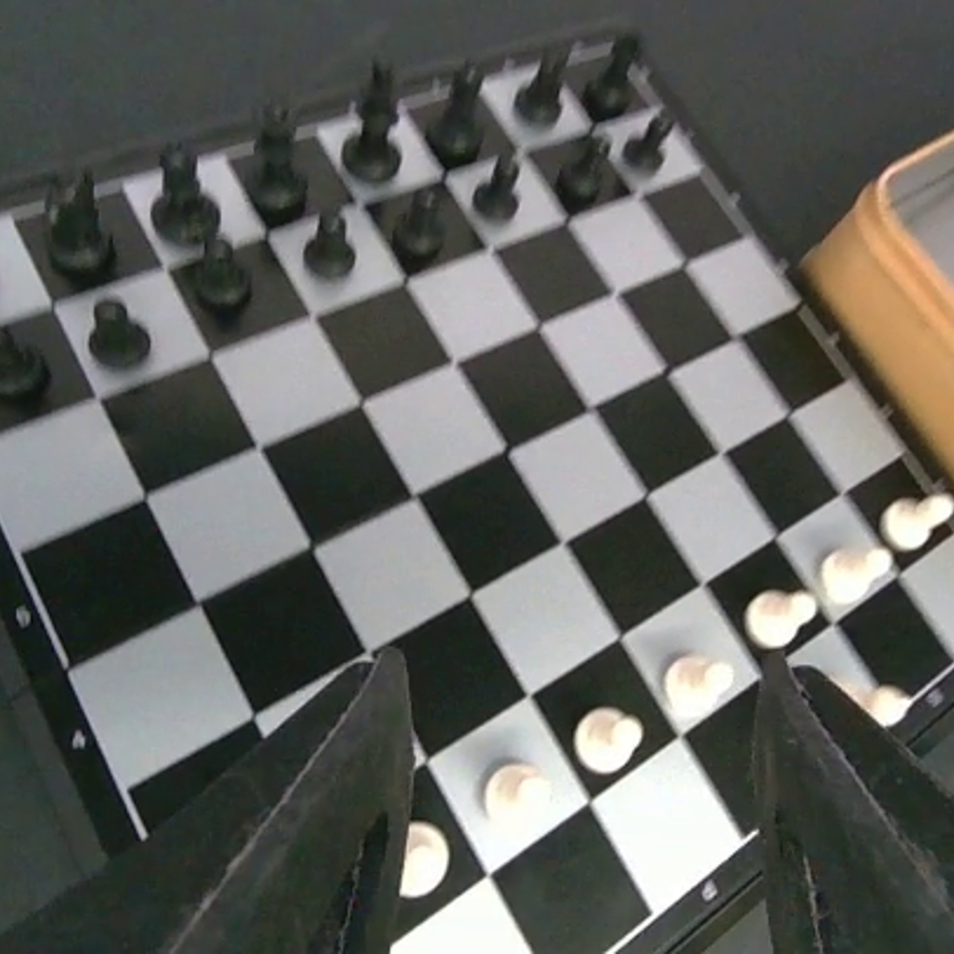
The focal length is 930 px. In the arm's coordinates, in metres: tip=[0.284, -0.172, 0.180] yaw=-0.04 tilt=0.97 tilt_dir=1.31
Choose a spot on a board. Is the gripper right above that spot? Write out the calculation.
Board: at (522, 459)
Spot straight below the gripper: (401, 806)
Error right in the picture ≈ 0.027 m
Error up in the picture ≈ 0.097 m
Picture right, in the arm's axes = (cos(yaw), sin(yaw)) = (cos(-0.04), sin(-0.04)) = (0.999, -0.040)
Picture up, in the arm's axes = (-sin(yaw), cos(yaw)) = (0.040, 0.999)
Move = error right × picture right + error up × picture up = 0.027 × (0.999, -0.040) + 0.097 × (0.040, 0.999) = (0.031, 0.096) m
New position = tip + move = (0.284, -0.172) + (0.031, 0.096) = (0.315, -0.076) m
Length of the move = √(0.031² + 0.096²) = 0.101 m
Lined up (within 0.02 m)? 0.101 ≥ 0.02, so no
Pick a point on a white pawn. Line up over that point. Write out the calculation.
White pawn: at (607, 741)
Spot straight below the gripper: (401, 806)
Error right in the picture ≈ 0.051 m
Error up in the picture ≈ 0.017 m
Picture right, in the arm's axes = (cos(yaw), sin(yaw)) = (cos(-0.04), sin(-0.04)) = (0.999, -0.040)
Picture up, in the arm's axes = (-sin(yaw), cos(yaw)) = (0.040, 0.999)
Move = error right × picture right + error up × picture up = 0.051 × (0.999, -0.040) + 0.017 × (0.040, 0.999) = (0.052, 0.015) m
New position = tip + move = (0.284, -0.172) + (0.052, 0.015) = (0.336, -0.157) m
Length of the move = √(0.052² + 0.015²) = 0.054 m
Lined up to begin with (within 0.02 m)? 0.054 ≥ 0.02, so no
